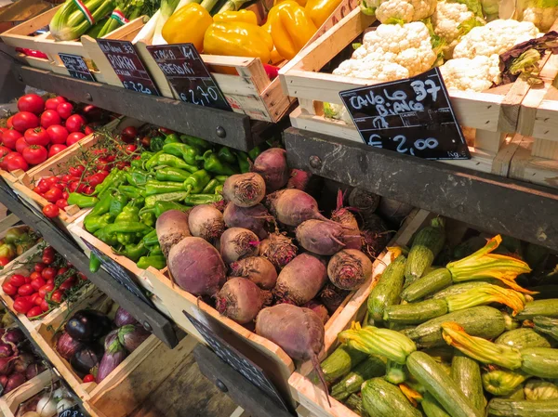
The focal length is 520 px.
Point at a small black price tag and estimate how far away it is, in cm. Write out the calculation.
Location: (408, 117)
Endpoints: (339, 95), (464, 138)
Size in the image = sqrt((464 - 339)^2 + (138 - 95)^2) = 132 px
Real size: about 18.4 cm
Distance from the camera = focal length * real size / size in the image = 520 * 18.4 / 132 = 72.5 cm
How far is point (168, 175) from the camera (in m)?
1.222
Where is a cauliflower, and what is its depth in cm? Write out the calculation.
Location: (391, 53)
Endpoints: (333, 71), (430, 42)
Size in the image = sqrt((430 - 333)^2 + (71 - 42)^2) = 101 px
Real size: about 15.6 cm
Distance from the camera = focal length * real size / size in the image = 520 * 15.6 / 101 = 80.3 cm
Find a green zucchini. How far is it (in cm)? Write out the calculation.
Location: (463, 318)
Endpoints: (405, 335), (503, 318)
Size in the image = sqrt((503 - 405)^2 + (335 - 318)^2) = 99 px
Real size: about 14.0 cm
Distance from the camera = focal length * real size / size in the image = 520 * 14.0 / 99 = 73.5 cm
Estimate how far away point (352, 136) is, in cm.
82.8
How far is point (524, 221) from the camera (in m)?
0.694
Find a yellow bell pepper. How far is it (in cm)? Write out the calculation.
Location: (238, 40)
Endpoints: (205, 36), (272, 45)
Size in the image = sqrt((272 - 205)^2 + (45 - 36)^2) = 68 px
Real size: about 13.4 cm
Distance from the camera = focal length * real size / size in the image = 520 * 13.4 / 68 = 102.5 cm
